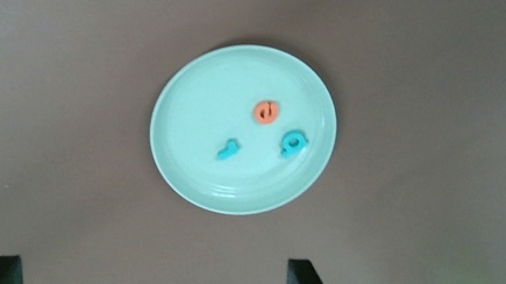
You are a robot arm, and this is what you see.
How far must the end effector move forward until its tips are level with the blue plate at (230, 162)?
(A) 947 mm
(B) 1567 mm
(C) 346 mm
(D) 572 mm
C
How far do the fingertips need to slide left or right to match up with the blue plate at (230, 162)?
(A) left 62 mm
(B) right 62 mm
B
